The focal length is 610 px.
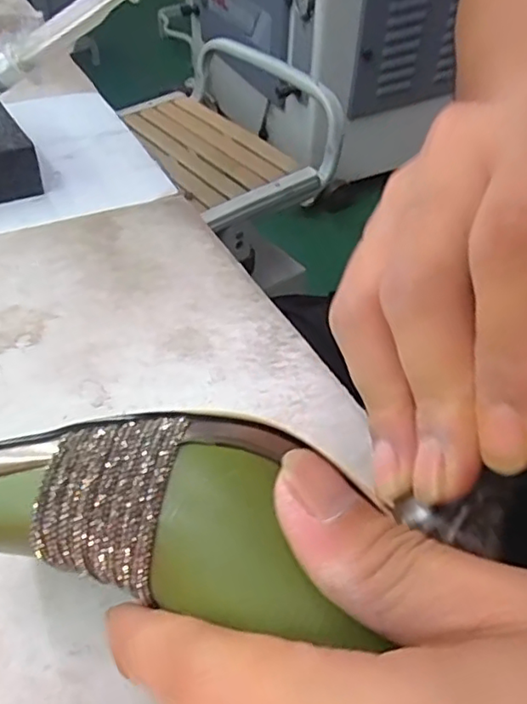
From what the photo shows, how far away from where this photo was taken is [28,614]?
187 millimetres

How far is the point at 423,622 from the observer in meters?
0.11

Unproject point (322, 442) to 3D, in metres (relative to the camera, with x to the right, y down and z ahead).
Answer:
(0.022, 0.036, 0.244)

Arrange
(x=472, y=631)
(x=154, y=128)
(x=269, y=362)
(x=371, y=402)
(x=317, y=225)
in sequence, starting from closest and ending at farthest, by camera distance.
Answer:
(x=472, y=631), (x=371, y=402), (x=269, y=362), (x=154, y=128), (x=317, y=225)

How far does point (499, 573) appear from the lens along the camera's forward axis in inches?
4.55

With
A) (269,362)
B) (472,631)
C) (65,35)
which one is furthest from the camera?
(65,35)

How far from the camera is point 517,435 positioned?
0.14 meters

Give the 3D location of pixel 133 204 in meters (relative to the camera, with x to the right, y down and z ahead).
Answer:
(-0.078, -0.086, 0.358)

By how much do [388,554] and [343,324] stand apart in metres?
0.07

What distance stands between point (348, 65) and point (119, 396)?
136.8 centimetres

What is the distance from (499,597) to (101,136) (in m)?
0.40

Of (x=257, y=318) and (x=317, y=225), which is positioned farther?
(x=317, y=225)

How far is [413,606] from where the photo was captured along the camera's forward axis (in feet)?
0.38

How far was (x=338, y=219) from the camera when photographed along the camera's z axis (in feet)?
5.34

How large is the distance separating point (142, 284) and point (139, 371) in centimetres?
6.0

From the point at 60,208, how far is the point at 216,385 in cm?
16.8

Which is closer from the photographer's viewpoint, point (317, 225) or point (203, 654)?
point (203, 654)

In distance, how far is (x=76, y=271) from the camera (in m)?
0.31

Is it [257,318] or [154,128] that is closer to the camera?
[257,318]

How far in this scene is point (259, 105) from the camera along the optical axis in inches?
72.96

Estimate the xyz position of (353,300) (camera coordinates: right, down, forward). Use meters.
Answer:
(0.024, -0.014, 0.176)

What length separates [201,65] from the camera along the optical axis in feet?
3.61

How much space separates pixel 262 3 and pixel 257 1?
30mm
